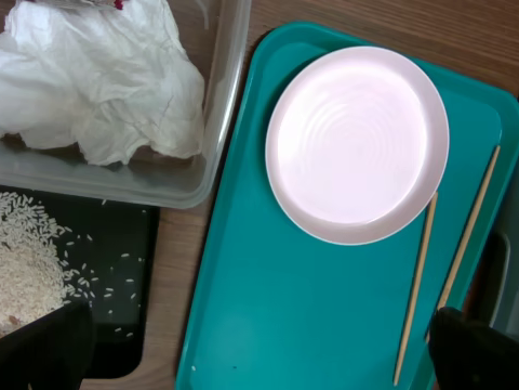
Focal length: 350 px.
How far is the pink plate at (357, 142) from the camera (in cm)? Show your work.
Actual size ≈ 18.6 cm
Edge pixels: (357, 48), (357, 244)
Apparent size = 244 - 48 = 196 px
Depth = focal length × actual size / apparent size = 350 × 18.6 / 196 = 33.2 cm
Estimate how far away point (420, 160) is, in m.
0.36
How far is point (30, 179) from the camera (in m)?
0.22
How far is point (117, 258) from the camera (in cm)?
33.0
